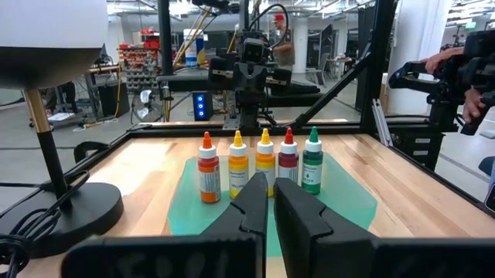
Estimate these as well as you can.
Operator: How far are you from the orange-topped bottle near (209,162)? Measure from the fingertips.
(A) 66 cm
(B) 32 cm
(C) 16 cm
(D) 136 cm
Robot: B
Operator: Give me the range from the camera to the teal tray near (343,195).
(A) 67 cm
(B) 41 cm
Robot: B
Operator: what sideways move puts the gripper in line with the teal tray near (343,195)?
(A) 14 cm right
(B) 14 cm left
Robot: A
Operator: Find how much the teal tray near (343,195) is above or below the end effector axis, per the wrist camera.
(A) 17 cm up
(B) 17 cm down
Robot: B
